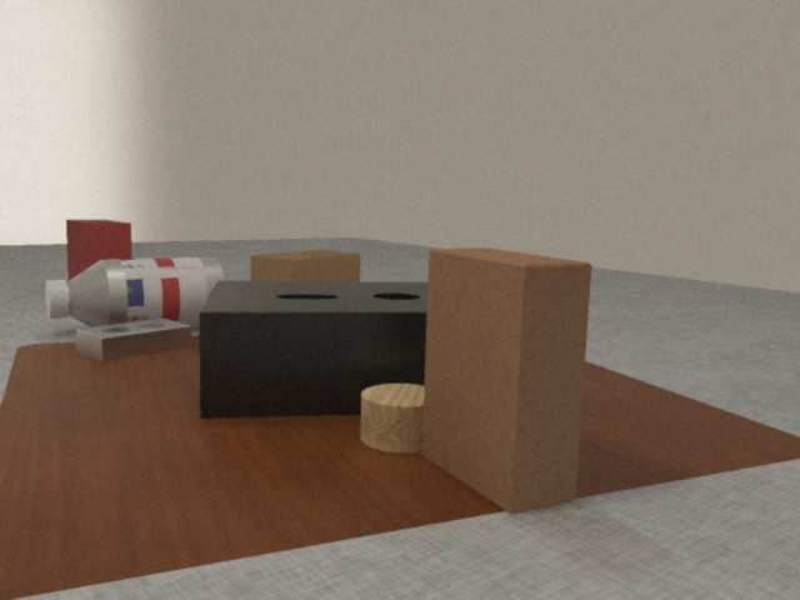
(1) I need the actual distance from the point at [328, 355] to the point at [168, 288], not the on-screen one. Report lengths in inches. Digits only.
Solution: 9.7
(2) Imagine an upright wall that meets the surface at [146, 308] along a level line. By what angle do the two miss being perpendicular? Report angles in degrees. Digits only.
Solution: 78
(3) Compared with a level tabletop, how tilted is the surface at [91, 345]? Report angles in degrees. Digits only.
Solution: 90
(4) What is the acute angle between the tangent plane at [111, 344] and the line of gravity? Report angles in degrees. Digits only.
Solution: 1
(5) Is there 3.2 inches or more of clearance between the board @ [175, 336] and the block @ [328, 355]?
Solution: no
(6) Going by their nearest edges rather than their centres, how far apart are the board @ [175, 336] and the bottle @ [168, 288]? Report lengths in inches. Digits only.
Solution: 0.5
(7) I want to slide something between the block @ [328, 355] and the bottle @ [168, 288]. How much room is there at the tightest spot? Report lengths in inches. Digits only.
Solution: 3.9
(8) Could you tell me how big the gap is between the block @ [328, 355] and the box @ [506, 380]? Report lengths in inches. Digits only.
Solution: 2.2
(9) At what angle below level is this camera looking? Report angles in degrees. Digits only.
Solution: 9
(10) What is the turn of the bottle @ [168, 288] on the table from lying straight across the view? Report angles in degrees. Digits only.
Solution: 32
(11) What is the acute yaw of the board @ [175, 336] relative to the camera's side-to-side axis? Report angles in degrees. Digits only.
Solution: 48
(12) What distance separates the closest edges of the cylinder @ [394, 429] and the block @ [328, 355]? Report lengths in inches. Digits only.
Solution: 0.7
